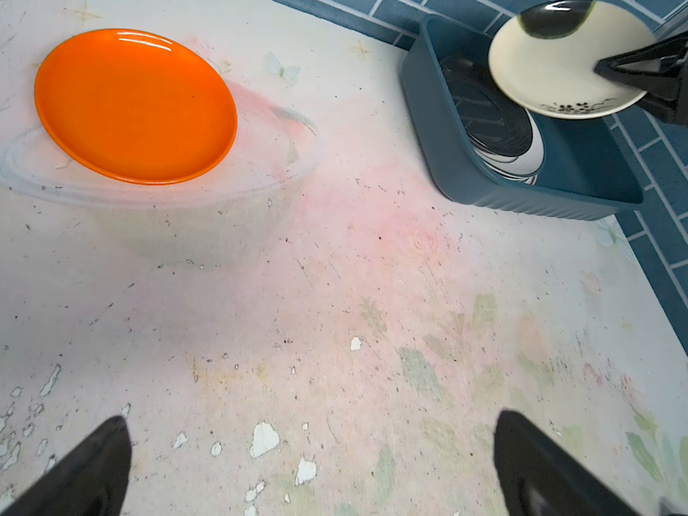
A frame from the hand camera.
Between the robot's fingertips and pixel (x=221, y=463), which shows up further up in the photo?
the robot's fingertips
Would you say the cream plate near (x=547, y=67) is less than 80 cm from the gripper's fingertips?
yes
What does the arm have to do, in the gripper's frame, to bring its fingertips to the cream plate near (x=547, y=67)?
right by 26.3 cm; up by 3.9 cm; forward by 36.3 cm
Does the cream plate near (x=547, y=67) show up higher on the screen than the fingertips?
yes
